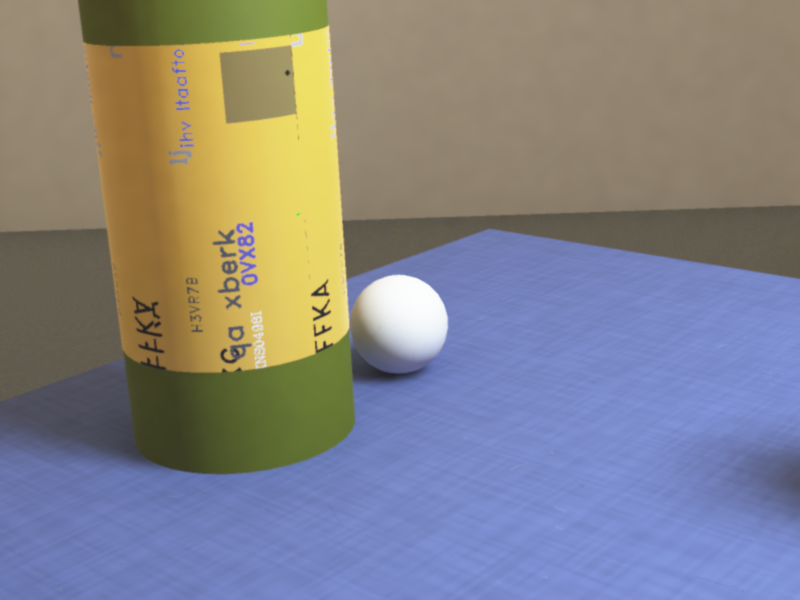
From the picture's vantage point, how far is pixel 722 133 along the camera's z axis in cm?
365.7

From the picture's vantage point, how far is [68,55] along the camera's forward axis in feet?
12.22

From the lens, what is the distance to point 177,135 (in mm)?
407

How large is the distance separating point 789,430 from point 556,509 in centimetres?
10.8

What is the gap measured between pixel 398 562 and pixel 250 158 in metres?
0.14

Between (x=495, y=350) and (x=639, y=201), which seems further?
(x=639, y=201)

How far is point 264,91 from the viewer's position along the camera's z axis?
0.41 m

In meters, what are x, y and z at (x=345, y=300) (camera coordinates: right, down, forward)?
(-0.021, 0.000, 0.464)

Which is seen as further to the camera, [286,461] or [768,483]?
[286,461]

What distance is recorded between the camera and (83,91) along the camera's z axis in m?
3.76

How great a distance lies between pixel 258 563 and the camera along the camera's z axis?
0.38 m

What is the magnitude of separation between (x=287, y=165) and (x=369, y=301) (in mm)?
110

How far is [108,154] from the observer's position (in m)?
0.42

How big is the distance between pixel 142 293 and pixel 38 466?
8.4 cm

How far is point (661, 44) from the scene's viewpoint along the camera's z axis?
3.59 m

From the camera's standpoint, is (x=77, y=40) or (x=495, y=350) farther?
(x=77, y=40)

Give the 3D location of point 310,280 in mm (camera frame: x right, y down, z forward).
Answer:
(-32, -7, 437)

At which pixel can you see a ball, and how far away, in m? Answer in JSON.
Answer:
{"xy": [398, 324], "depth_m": 0.508}
